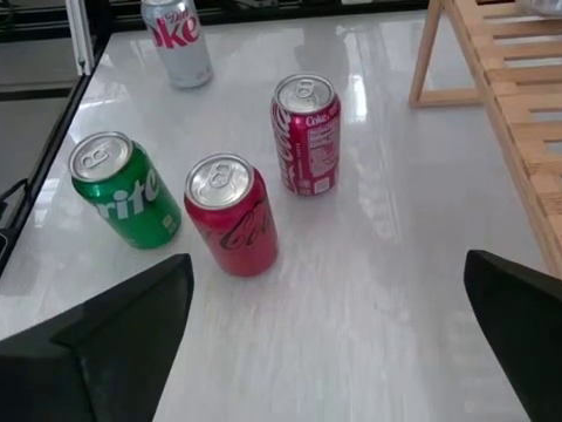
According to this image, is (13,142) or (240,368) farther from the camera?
(13,142)

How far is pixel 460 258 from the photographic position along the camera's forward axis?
36.8cm

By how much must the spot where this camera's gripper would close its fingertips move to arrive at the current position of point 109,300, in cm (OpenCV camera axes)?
(-4.8, 0.0, -3.2)

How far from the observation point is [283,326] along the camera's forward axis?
13.88 inches

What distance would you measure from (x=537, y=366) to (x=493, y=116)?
0.221 metres

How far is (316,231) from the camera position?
1.322 feet

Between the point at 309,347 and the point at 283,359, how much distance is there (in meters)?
0.025

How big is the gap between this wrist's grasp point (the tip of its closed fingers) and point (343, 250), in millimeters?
284

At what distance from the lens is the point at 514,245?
0.369 meters

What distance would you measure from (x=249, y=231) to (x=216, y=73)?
353mm

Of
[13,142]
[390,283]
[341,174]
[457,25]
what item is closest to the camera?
[457,25]

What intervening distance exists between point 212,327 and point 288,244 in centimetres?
11.2

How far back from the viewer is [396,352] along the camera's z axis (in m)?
0.328

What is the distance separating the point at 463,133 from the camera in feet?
1.497

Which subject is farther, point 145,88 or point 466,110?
point 145,88

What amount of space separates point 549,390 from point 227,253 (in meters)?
0.273

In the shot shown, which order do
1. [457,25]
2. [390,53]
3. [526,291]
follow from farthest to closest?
[390,53] → [457,25] → [526,291]

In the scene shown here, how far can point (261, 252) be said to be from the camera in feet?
1.136

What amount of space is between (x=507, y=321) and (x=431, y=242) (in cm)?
31.1

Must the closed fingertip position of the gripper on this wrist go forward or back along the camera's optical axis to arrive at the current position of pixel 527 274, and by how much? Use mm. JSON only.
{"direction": "back", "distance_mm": 25}

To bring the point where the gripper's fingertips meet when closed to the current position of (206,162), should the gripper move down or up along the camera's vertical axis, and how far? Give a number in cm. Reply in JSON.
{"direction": "up", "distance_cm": 5.7}

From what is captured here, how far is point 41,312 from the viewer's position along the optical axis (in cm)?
38.8

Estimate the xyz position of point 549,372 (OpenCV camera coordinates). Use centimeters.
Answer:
(5.4, 3.3, 7.4)

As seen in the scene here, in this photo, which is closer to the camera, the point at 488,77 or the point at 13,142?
the point at 488,77

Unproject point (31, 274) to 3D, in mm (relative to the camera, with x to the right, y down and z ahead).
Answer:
(-269, 69, 413)

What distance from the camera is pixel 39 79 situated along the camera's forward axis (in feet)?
6.722

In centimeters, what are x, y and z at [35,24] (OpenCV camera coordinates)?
(-43.4, -33.1, 67.6)
